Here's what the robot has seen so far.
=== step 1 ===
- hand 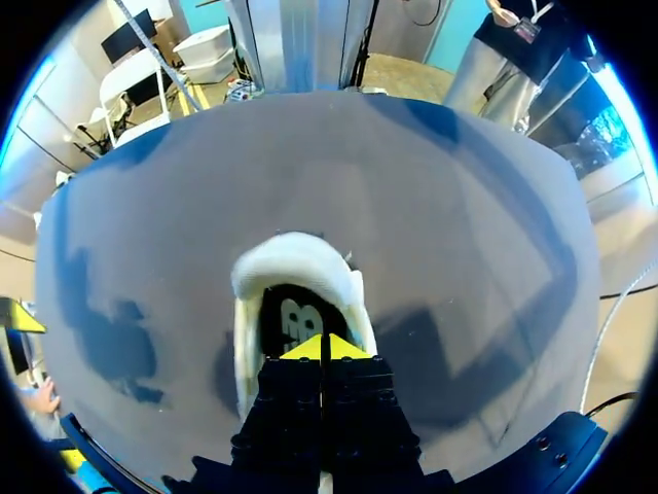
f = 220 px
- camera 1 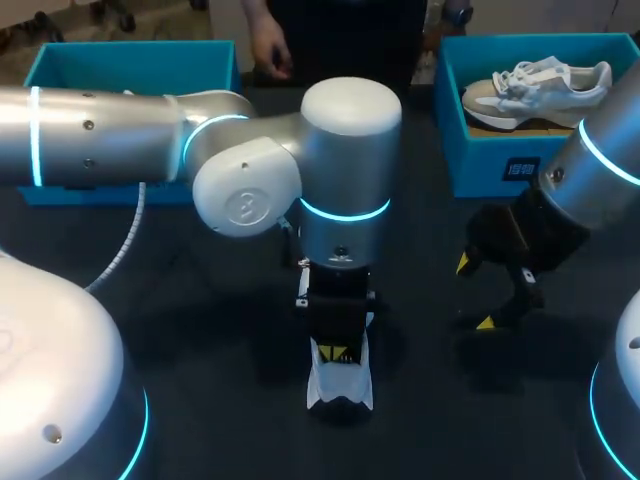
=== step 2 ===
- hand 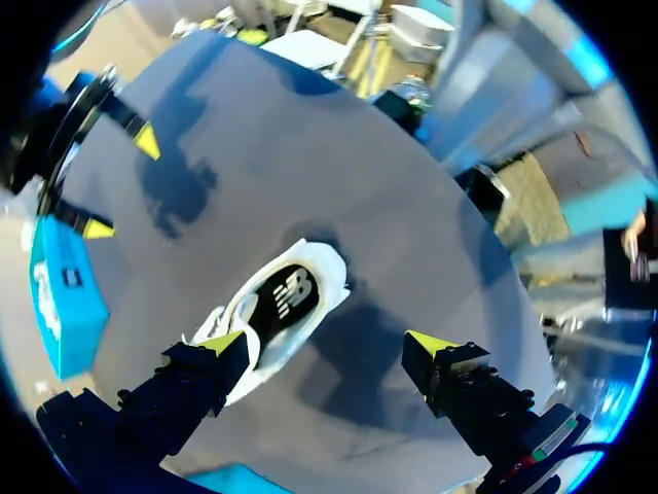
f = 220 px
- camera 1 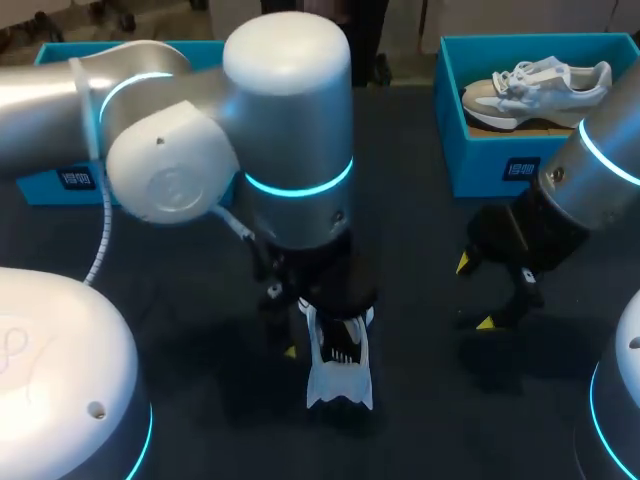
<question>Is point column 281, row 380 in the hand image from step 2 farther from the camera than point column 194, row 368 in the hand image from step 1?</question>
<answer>yes</answer>
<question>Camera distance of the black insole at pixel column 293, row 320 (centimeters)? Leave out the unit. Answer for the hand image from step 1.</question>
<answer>13.6</answer>
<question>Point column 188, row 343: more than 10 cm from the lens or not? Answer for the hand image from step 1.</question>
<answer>yes</answer>
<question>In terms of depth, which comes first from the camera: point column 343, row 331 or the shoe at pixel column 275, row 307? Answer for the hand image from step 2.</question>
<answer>shoe at pixel column 275, row 307</answer>
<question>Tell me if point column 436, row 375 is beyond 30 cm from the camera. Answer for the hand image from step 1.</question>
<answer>no</answer>
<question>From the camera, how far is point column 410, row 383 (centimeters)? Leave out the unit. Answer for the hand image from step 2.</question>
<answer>26.9</answer>
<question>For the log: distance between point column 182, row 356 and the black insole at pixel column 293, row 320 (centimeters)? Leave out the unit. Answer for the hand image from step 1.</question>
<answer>14.6</answer>
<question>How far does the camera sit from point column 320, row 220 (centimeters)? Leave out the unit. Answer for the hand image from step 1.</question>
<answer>20.1</answer>
